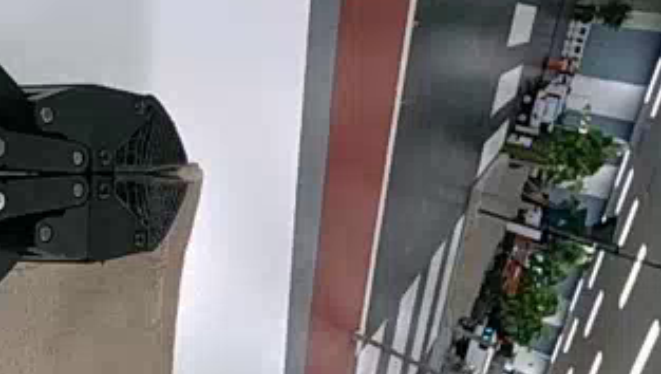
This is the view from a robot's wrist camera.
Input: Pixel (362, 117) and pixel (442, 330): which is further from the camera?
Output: Between pixel (362, 117) and pixel (442, 330), the greater distance from the camera belongs to pixel (442, 330).
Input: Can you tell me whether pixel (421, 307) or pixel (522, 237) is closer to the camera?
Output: Weighing pixel (421, 307) against pixel (522, 237) for camera distance, the nearer is pixel (421, 307).
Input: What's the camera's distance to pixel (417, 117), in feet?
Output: In camera coordinates, pixel (417, 117) has a depth of 11.6 feet.
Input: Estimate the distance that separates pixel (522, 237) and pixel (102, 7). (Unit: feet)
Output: Measured in 3D, the distance from pixel (522, 237) to pixel (102, 7) is 44.7 feet.
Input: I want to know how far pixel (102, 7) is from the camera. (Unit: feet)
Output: The range from the camera to pixel (102, 7) is 0.9 feet.
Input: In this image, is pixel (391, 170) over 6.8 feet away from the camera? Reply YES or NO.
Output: YES.
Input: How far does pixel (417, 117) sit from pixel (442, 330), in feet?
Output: The segment joining pixel (442, 330) and pixel (417, 117) has a length of 16.4 feet.
